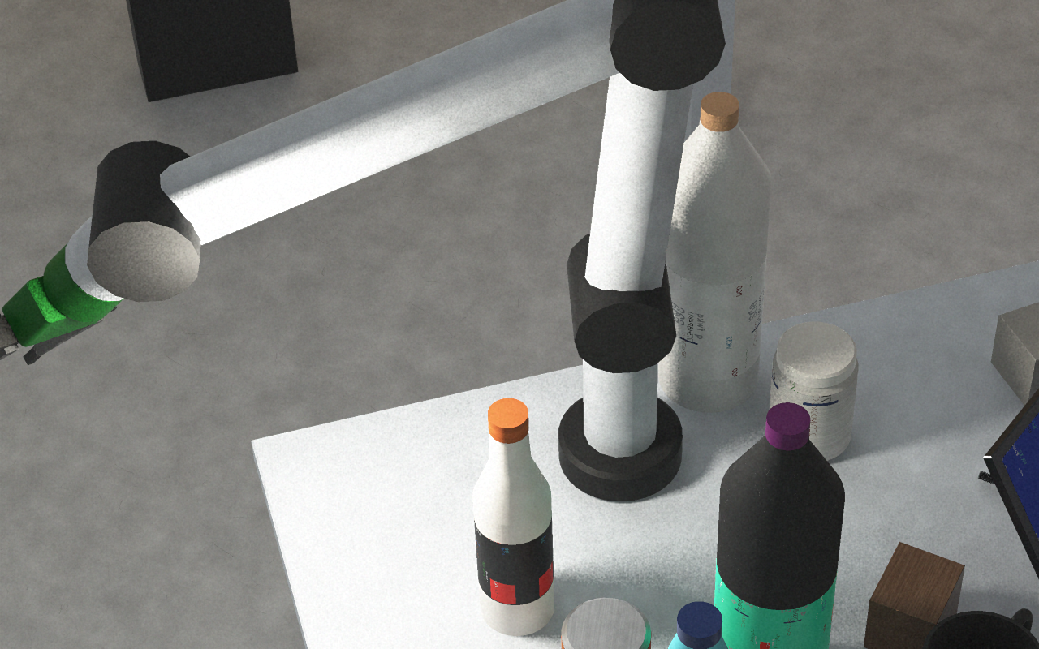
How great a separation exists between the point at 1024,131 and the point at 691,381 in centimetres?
169.5

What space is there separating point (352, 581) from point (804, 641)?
1.296 feet

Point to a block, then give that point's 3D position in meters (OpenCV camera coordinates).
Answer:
(911, 599), at (0.302, 0.211, 1.779)

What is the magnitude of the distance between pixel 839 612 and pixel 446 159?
1.771 meters

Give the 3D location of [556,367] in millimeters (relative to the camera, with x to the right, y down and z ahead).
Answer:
(51, 60, 3200)

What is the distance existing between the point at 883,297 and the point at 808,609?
1.647ft

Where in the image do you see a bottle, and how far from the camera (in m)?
(779, 539), 1.603 m

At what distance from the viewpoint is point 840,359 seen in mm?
1893

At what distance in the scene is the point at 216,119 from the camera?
141.47 inches

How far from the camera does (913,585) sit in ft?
5.868

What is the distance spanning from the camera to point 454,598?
186.9 centimetres

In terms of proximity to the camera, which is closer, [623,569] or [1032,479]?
[1032,479]

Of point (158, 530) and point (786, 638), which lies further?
point (158, 530)

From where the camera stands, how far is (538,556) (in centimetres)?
178.0

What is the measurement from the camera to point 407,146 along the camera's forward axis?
5.352 ft

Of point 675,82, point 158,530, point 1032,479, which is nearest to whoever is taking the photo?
point 675,82

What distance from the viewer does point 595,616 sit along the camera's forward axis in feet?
5.577

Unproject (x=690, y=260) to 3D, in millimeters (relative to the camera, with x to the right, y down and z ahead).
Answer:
(139, -52, 1880)

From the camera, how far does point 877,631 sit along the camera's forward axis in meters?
1.801
